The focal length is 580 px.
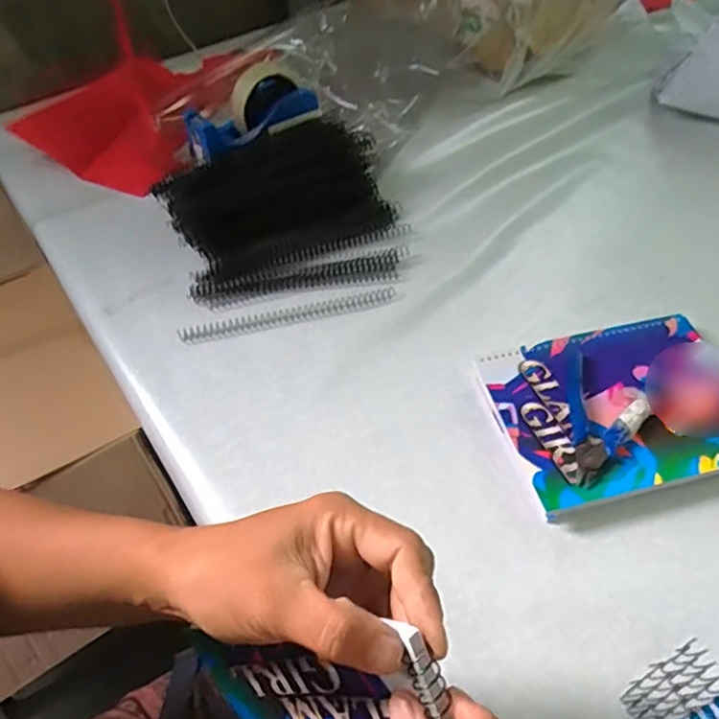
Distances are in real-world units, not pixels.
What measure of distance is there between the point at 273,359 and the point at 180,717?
11.67 inches

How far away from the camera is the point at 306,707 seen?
278mm

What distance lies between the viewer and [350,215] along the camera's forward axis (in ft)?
2.062

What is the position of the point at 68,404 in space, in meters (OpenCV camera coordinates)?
(-0.375, 0.058, 0.746)

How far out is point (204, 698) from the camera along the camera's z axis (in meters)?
0.461

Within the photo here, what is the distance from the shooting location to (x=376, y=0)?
2.798ft

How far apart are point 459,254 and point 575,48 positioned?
420 mm

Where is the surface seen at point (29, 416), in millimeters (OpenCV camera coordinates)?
(-421, 73, 737)

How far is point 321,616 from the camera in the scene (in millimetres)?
211

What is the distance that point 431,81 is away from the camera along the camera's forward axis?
0.787 metres

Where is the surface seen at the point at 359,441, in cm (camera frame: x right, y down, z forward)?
(0.0, 6.7, 47.4)

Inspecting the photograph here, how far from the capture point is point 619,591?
391mm

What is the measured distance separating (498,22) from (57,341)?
708mm

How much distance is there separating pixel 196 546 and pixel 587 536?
29.0 centimetres

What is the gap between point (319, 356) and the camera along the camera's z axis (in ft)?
1.731

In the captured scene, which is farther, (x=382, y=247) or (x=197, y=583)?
(x=382, y=247)

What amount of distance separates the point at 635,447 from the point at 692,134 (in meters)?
0.526

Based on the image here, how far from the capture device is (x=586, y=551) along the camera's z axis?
409mm

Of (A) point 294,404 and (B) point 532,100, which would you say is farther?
(B) point 532,100

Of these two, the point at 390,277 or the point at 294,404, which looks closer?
the point at 294,404

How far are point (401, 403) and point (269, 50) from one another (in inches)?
23.45

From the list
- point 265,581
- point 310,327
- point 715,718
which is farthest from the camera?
point 310,327

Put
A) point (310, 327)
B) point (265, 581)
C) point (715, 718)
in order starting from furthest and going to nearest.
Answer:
point (310, 327), point (715, 718), point (265, 581)
